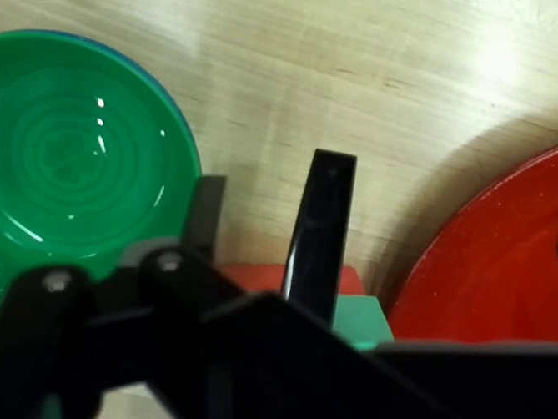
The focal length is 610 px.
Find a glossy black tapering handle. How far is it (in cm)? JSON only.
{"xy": [319, 235], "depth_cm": 22.6}
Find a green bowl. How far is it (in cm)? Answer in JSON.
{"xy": [37, 158], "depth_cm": 27.0}
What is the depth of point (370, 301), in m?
0.27
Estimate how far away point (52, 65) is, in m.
0.26
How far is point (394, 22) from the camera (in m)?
0.28
